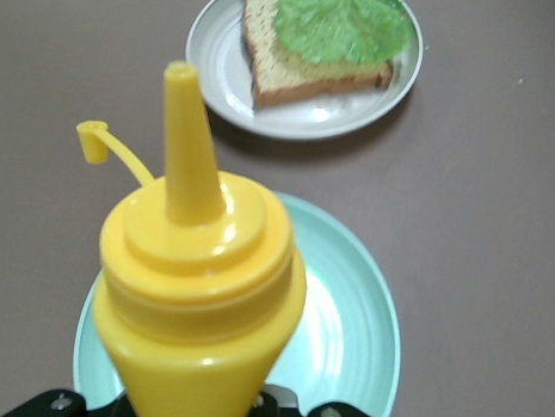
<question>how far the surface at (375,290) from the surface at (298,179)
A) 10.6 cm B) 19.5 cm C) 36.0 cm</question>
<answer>A)</answer>
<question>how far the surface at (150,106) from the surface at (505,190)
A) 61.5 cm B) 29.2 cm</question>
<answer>B)</answer>
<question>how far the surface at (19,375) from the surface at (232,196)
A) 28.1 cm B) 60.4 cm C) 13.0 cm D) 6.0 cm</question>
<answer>A)</answer>
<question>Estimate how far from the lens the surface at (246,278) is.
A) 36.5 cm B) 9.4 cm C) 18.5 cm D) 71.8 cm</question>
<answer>B)</answer>
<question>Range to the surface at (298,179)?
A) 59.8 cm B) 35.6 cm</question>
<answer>B)</answer>
